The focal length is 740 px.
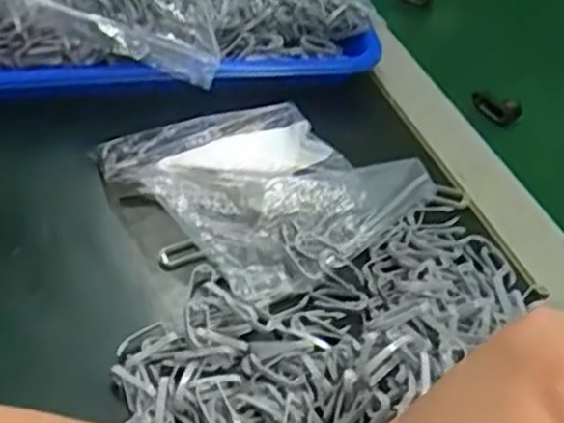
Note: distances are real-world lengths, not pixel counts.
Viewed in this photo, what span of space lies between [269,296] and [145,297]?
72 millimetres

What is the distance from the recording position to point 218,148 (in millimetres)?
462

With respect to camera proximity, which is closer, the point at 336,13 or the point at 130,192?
the point at 130,192

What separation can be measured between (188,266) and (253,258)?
0.126ft

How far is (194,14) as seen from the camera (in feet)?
1.62

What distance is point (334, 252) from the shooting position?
0.41 meters

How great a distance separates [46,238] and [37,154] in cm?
8.9

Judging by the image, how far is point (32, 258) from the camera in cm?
41.9

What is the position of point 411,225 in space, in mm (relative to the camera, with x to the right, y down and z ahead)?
(77, 8, 440)

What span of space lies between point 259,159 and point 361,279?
10.7cm

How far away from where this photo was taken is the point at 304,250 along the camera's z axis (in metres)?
0.41

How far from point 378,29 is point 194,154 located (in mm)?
179

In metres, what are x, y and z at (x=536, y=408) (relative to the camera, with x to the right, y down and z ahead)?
(0.066, 0.051, 0.192)

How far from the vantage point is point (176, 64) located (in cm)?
49.2

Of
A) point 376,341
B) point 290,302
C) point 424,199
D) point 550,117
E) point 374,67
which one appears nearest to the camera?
point 376,341

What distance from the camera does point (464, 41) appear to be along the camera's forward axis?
28.76 inches

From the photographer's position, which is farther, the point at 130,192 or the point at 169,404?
the point at 130,192

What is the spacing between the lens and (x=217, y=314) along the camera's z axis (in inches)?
15.03

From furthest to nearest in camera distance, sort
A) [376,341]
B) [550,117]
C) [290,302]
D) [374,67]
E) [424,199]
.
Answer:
[550,117] → [374,67] → [424,199] → [290,302] → [376,341]

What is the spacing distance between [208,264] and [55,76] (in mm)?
186

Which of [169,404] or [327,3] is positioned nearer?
[169,404]

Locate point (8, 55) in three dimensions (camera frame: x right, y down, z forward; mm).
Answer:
(-186, -106, 500)

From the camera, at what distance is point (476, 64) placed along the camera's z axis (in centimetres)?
75.3
